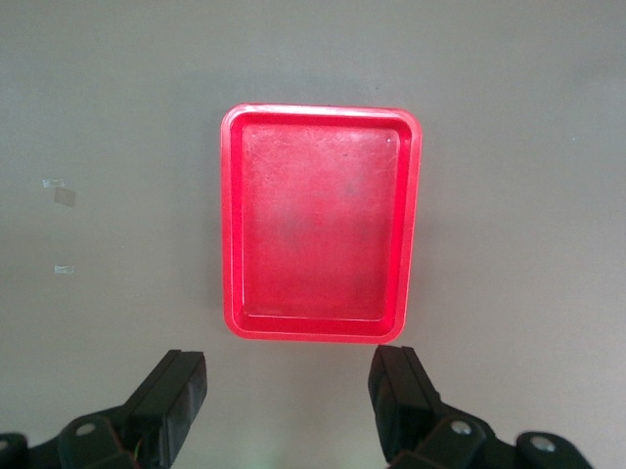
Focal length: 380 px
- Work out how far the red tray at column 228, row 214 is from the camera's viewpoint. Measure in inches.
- 20.5 inches
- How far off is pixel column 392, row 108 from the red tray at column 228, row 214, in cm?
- 26.3 centimeters
